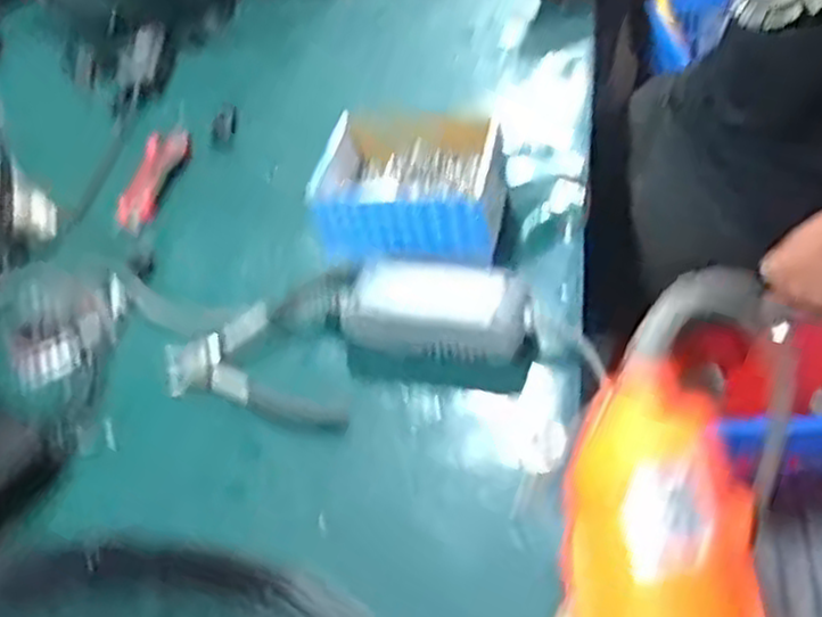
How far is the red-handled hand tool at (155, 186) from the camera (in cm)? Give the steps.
Edges: (178, 129), (128, 232)
Physical size across the view ≈ 10.5 cm
Size in pixels = √((178 - 128)² + (232 - 129)²) = 114 px
Focal length ≈ 870 px
Depth = focal length · physical size / size in pixels = 870 · 10.5 / 114 = 80.1 cm
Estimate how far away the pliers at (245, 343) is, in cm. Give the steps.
Edges: (171, 396), (357, 267)
Physical size across the view ≈ 15.8 cm
Size in pixels = √((357 - 171)² + (396 - 267)²) = 226 px
Depth = focal length · physical size / size in pixels = 870 · 15.8 / 226 = 60.8 cm
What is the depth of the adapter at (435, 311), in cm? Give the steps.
Edges: (340, 315), (528, 328)
Physical size across the view ≈ 12.9 cm
Size in pixels = √((528 - 340)² + (328 - 315)²) = 188 px
Depth = focal length · physical size / size in pixels = 870 · 12.9 / 188 = 59.7 cm
